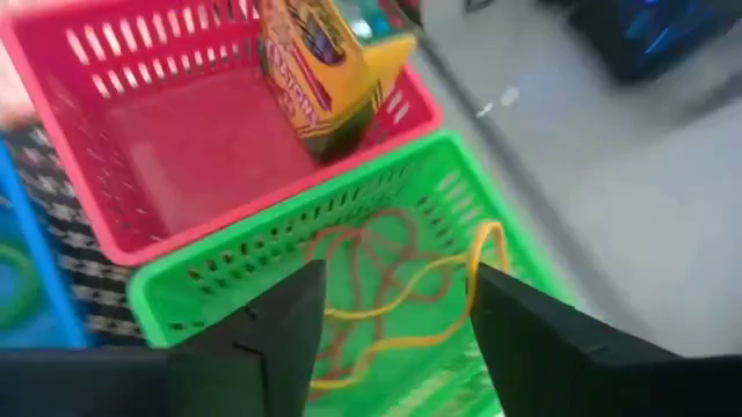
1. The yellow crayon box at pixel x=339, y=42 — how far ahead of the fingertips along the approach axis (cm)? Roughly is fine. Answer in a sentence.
Only counting the approach direction, the yellow crayon box at pixel x=339, y=42 is forward of the fingertip plane by 6cm.
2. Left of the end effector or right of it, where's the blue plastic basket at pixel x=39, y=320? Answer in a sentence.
The blue plastic basket at pixel x=39, y=320 lies to the gripper's left.
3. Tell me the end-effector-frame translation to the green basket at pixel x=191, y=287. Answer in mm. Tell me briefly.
Move the gripper 83mm to the left, 28mm down and 37mm forward.
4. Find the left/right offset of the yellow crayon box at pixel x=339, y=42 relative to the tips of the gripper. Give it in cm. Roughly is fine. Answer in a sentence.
Measured sideways from the fingers, the position of the yellow crayon box at pixel x=339, y=42 is 2cm to the left.
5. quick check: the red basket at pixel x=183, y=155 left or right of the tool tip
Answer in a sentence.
The lateral correction needed for the red basket at pixel x=183, y=155 is to the left.
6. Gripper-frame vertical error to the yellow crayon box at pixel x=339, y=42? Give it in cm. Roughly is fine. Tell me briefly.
It's 7cm up in the gripper's frame.
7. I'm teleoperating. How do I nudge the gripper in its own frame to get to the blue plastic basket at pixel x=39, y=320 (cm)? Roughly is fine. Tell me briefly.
Move the gripper 15cm to the left, 4cm down and 3cm forward.
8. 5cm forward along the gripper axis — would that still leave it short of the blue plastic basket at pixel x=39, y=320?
no
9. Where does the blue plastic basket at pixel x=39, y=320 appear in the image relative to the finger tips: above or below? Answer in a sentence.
In the image, the blue plastic basket at pixel x=39, y=320 is below the finger tips.
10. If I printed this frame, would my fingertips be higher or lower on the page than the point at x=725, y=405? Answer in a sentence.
The fingertips are higher in the frame.
